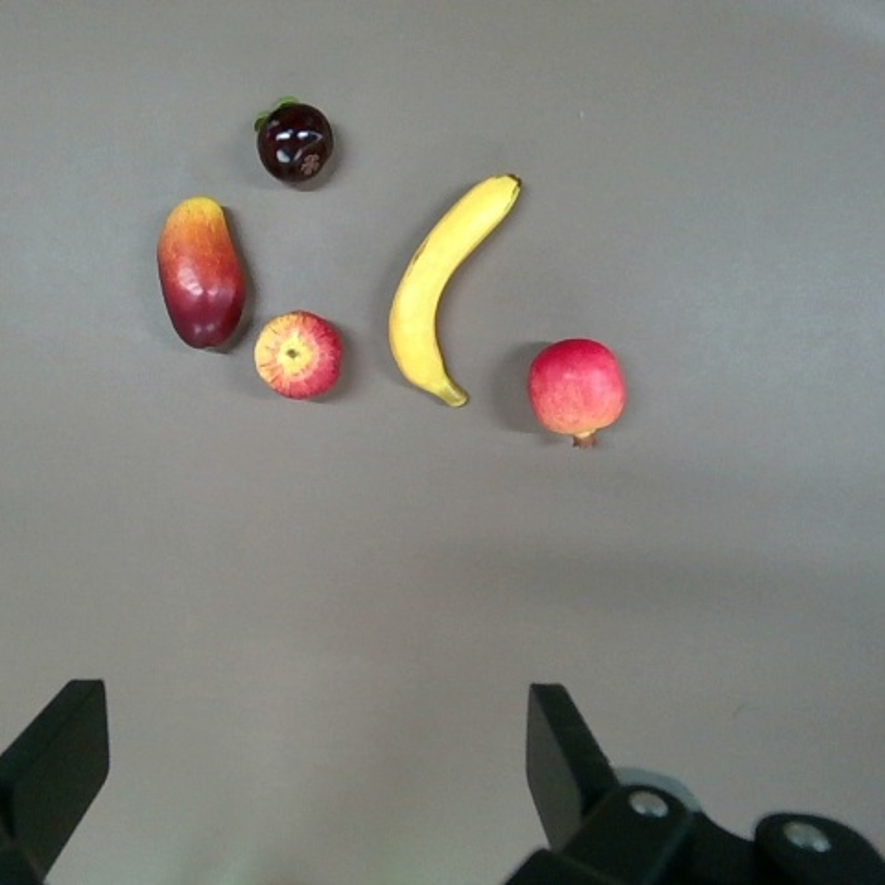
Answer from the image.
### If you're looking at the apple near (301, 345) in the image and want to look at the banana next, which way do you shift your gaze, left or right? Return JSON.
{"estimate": "right"}

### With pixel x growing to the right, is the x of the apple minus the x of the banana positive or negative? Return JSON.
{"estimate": "negative"}

